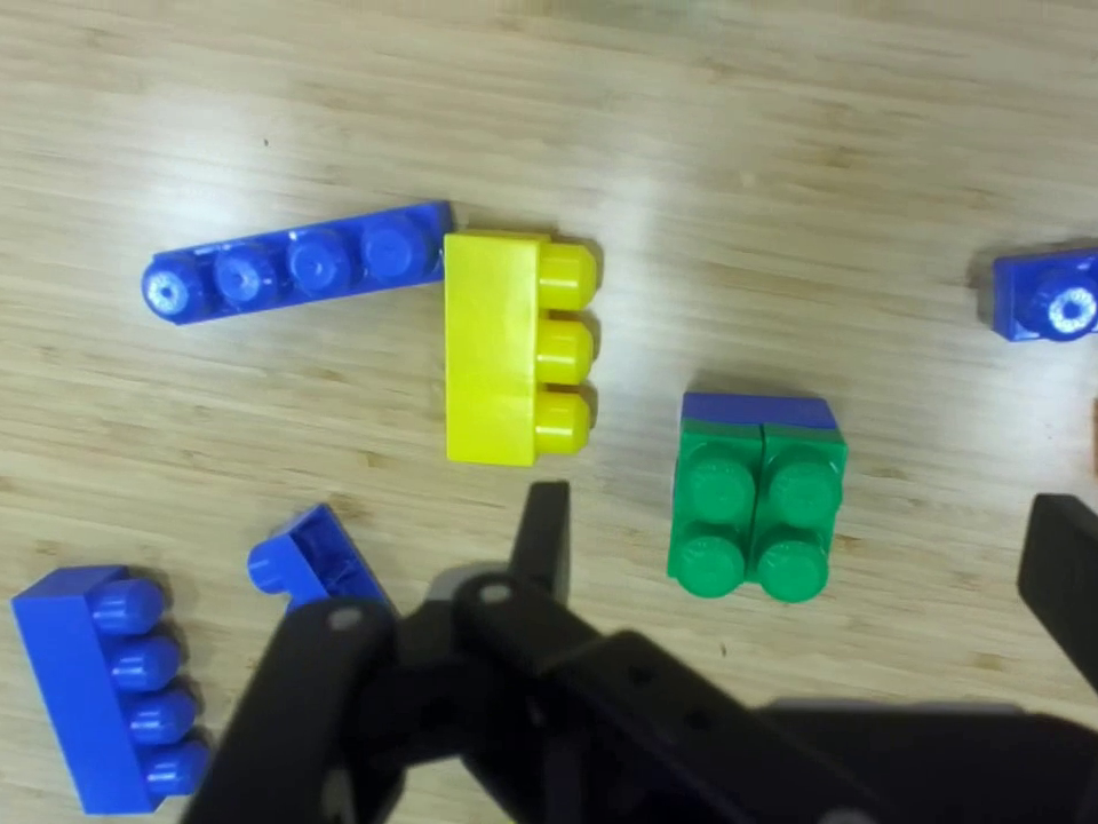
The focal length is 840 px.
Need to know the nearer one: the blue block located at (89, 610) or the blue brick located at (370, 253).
The blue brick.
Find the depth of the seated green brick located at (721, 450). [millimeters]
It's roughly 311 mm from the lens.
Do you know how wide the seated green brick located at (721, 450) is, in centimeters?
I'd estimate 3 cm.
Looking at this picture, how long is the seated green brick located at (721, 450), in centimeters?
I make the seated green brick located at (721, 450) about 7 cm.
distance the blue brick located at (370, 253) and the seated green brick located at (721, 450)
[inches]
I'd say 6 in.
